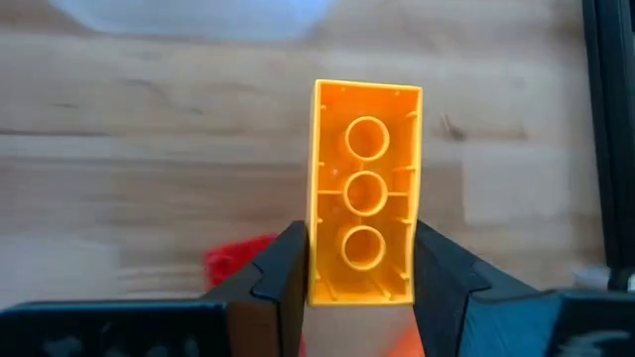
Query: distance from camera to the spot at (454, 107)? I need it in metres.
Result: 0.186 metres.
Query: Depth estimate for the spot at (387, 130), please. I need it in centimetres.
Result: 9.6 centimetres.
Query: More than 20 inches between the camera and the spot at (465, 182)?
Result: Nope.
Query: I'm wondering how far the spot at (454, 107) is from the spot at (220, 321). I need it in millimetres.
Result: 182 millimetres.
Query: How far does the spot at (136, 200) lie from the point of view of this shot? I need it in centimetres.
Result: 15.0 centimetres.
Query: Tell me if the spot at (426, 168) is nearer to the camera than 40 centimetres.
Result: Yep.
